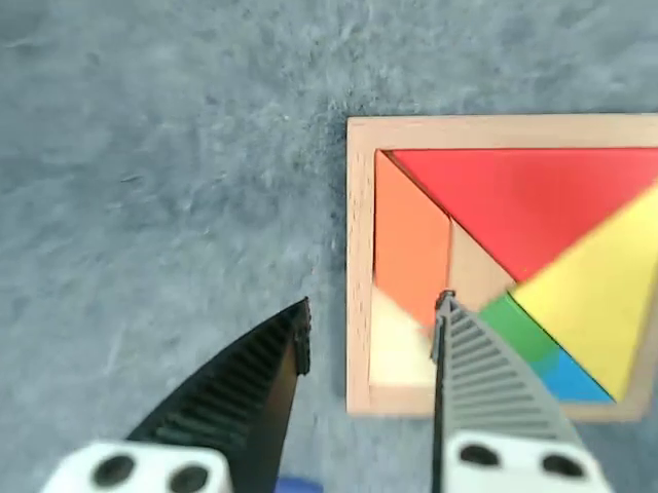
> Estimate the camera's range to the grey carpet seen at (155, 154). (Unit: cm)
roughly 16.2cm
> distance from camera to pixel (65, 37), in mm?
roughly 148mm
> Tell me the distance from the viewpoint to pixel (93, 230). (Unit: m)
roughly 0.174m
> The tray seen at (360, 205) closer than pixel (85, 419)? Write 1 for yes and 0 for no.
1
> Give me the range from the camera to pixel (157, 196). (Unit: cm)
roughly 16.8cm
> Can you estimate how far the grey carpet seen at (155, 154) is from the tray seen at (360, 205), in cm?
roughly 7.3cm
